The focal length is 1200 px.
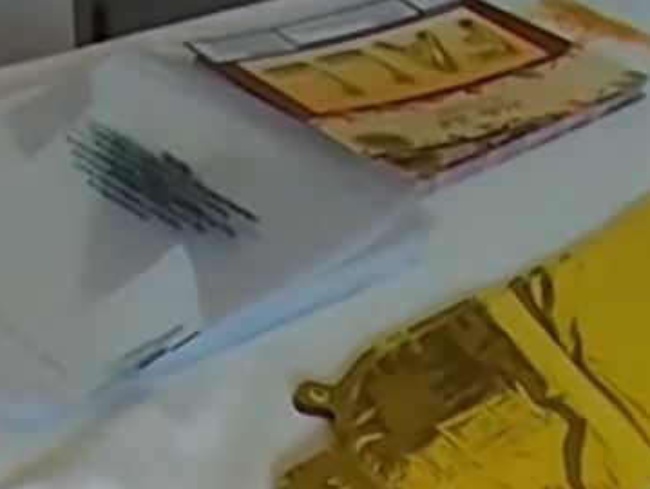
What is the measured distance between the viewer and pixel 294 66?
2.209ft

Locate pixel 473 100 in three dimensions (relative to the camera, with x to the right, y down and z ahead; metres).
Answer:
(0.079, -0.077, 0.651)

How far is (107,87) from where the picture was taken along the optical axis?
63.4 cm

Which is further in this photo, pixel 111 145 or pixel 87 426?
pixel 111 145

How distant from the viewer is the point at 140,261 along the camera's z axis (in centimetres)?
49.7

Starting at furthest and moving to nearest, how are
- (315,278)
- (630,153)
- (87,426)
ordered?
(630,153), (315,278), (87,426)

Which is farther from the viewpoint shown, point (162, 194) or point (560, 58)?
point (560, 58)

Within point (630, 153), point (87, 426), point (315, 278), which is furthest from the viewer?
point (630, 153)

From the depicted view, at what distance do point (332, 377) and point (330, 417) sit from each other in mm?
24

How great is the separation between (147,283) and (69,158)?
11.8cm

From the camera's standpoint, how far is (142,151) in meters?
0.59

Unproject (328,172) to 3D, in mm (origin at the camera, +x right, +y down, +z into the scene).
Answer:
(2, -34, 569)

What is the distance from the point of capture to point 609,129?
2.202ft

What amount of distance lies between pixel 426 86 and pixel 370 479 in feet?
0.98

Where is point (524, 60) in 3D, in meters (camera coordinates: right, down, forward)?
(0.115, -0.107, 0.710)

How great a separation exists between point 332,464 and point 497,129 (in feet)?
0.86

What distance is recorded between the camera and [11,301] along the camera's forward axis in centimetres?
48.0

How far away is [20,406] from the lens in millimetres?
446

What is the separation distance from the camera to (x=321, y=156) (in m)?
0.58

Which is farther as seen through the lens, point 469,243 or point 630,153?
point 630,153

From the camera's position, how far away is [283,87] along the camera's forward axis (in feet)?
2.10

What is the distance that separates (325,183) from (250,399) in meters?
0.14

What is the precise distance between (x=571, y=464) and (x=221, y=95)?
29.1 centimetres
